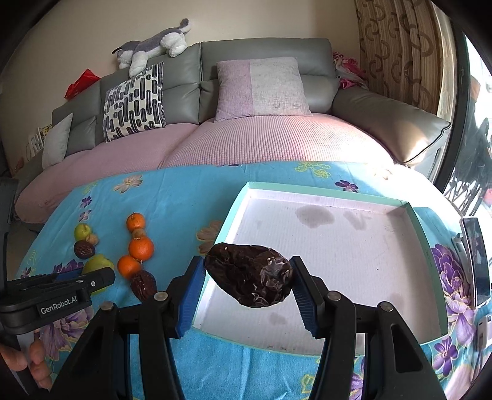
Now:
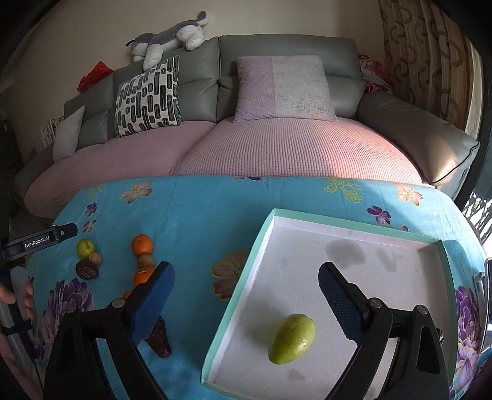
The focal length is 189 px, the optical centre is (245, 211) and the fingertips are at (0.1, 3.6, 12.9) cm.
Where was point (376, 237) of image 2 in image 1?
[343, 202]
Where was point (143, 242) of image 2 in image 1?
[136, 218]
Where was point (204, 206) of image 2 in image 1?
[190, 188]
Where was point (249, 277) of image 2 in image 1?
[228, 237]
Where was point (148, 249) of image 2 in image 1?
[141, 224]
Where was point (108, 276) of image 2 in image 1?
[104, 252]
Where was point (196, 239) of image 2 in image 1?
[183, 213]
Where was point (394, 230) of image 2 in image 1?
[360, 194]
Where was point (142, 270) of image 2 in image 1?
[136, 238]
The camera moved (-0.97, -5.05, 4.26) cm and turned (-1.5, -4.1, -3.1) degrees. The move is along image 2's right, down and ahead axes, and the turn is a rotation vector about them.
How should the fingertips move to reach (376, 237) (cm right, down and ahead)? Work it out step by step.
Same point in image 1: (343, 202)
Lens distortion: too large to triangulate
Estimated depth ≈ 22.3 cm
Right of the camera ≈ 19.0 cm
Down from the camera ≈ 3.8 cm
Offset = (right, down, depth) - fingertips = (19.0, 3.8, 22.3) - (0.1, 3.6, 12.9) = (18.9, 0.2, 9.4) cm
Would closing now pinch that exact spot? no
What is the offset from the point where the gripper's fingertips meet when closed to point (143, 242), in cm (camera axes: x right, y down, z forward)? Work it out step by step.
Same point in image 1: (136, 218)
Lens distortion: too large to triangulate
Estimated depth ≈ 24.7 cm
Right of the camera ≈ -15.0 cm
Down from the camera ≈ 4.5 cm
Offset = (right, down, depth) - fingertips = (-15.0, 4.5, 24.7) - (0.1, 3.6, 12.9) = (-15.1, 0.9, 11.8) cm
Would closing now pinch that exact spot? no
